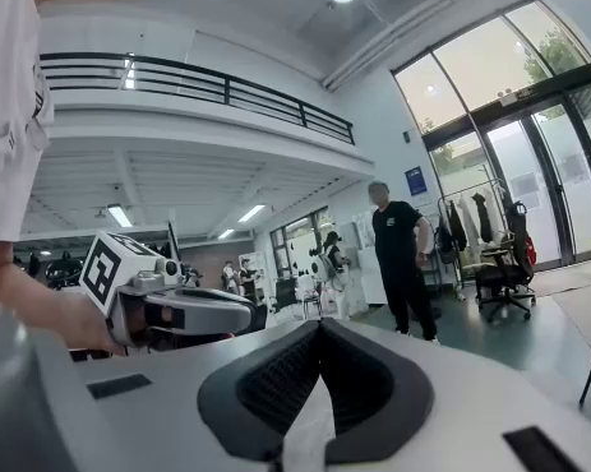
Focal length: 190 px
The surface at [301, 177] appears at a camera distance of three hundred seventy centimetres.
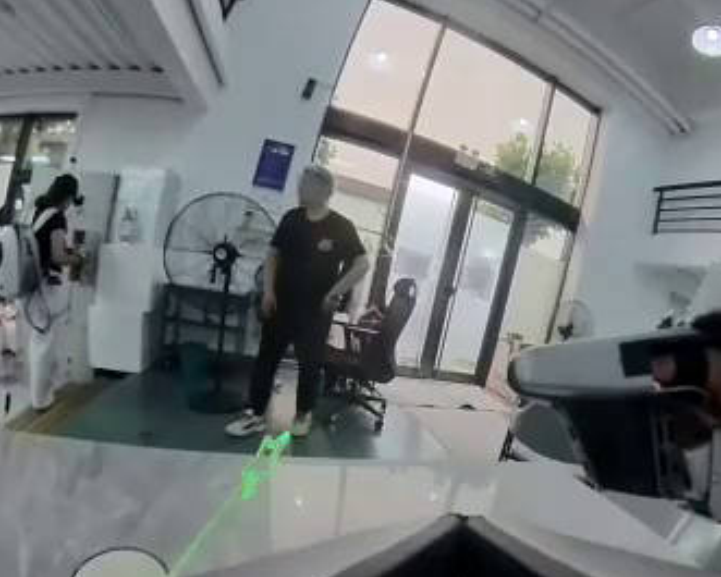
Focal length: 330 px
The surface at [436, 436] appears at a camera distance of two hundred thirty-one centimetres.
